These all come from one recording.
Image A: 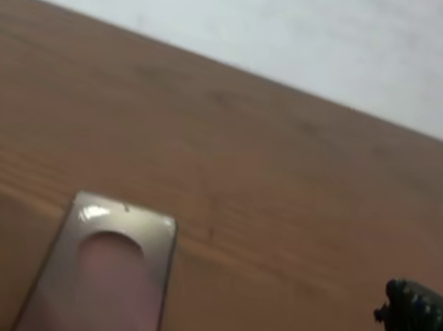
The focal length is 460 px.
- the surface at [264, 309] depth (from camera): 32 cm
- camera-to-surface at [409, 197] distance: 52 cm
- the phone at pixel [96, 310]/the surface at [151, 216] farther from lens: The surface at [151, 216]
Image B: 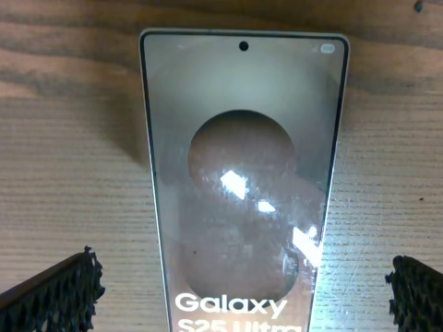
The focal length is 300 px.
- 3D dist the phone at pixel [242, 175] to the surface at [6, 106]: 10 cm
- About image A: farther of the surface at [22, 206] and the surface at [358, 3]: The surface at [358, 3]
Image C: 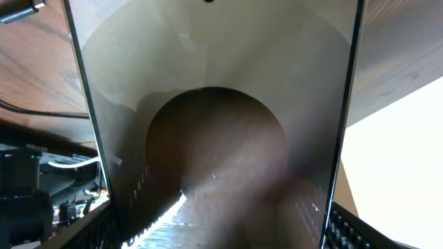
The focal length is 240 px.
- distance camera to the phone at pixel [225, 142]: 8 cm
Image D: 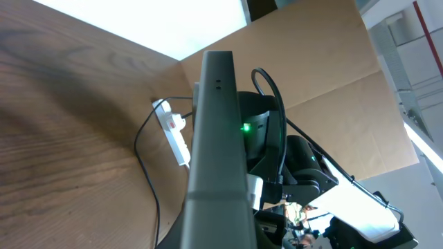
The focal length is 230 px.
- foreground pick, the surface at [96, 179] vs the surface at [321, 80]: The surface at [96, 179]
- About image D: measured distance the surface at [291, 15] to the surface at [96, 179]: 90 cm
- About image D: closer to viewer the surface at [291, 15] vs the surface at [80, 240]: The surface at [80, 240]
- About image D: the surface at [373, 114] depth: 89 cm
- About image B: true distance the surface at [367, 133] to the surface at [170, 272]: 11 cm
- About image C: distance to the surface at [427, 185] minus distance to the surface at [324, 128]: 46 cm
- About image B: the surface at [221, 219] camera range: 14 cm
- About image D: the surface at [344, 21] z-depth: 86 cm
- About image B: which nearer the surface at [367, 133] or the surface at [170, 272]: The surface at [367, 133]
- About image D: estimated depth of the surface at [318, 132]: 95 cm
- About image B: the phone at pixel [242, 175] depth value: 13 cm
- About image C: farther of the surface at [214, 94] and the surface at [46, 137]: The surface at [46, 137]
